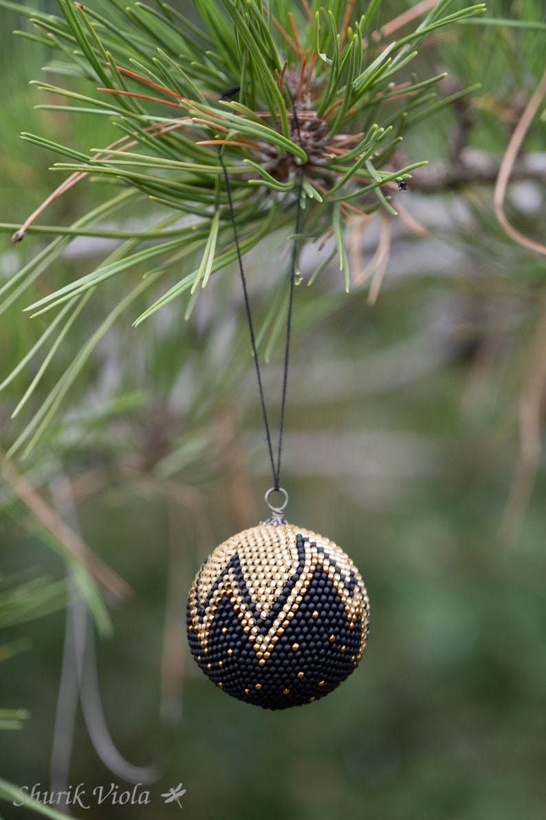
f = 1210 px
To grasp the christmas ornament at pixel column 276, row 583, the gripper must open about 3 cm.
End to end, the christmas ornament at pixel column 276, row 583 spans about 13 cm.
